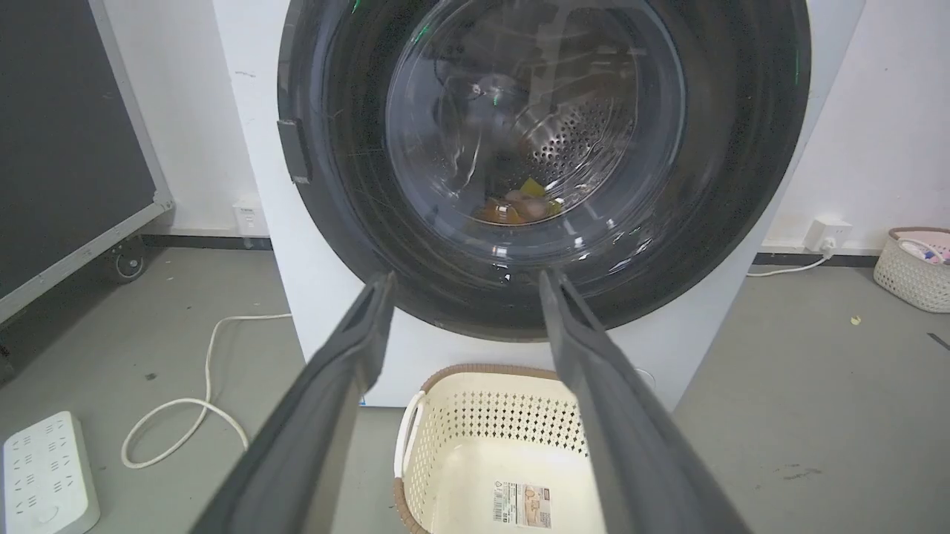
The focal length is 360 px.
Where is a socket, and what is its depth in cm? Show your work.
Location: (829, 228)
Endpoints: (809, 227), (843, 244)
Size in pixels = sqrt((843 - 809)^2 + (244 - 227)^2) = 38 px
Real size: about 11.1 cm
Distance = focal length * real size / size in pixels = 360 * 11.1 / 38 = 105.2 cm
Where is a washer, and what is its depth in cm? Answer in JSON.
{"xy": [513, 136], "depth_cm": 41.3}
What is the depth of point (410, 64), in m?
0.358
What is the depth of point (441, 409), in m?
0.546
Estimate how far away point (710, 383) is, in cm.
71.1
